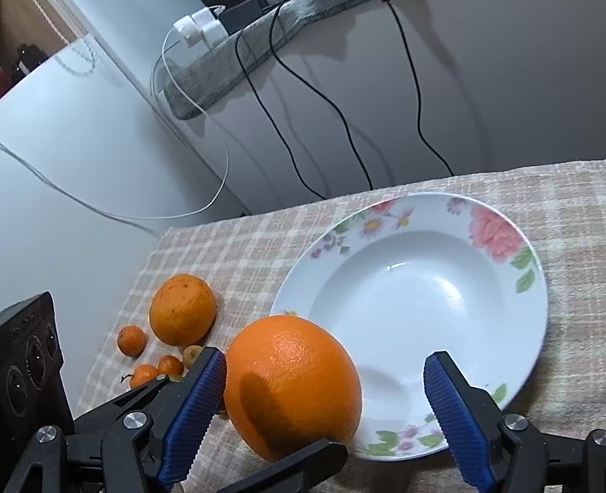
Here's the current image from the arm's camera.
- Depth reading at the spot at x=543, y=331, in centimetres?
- About 12.3 cm.
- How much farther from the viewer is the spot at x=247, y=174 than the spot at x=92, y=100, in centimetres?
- About 18.3 cm.
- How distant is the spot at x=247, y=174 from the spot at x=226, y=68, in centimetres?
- About 23.0 cm.
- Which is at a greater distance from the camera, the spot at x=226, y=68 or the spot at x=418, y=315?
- The spot at x=226, y=68.
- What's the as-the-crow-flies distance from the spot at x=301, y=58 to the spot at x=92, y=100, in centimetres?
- About 36.4 cm.
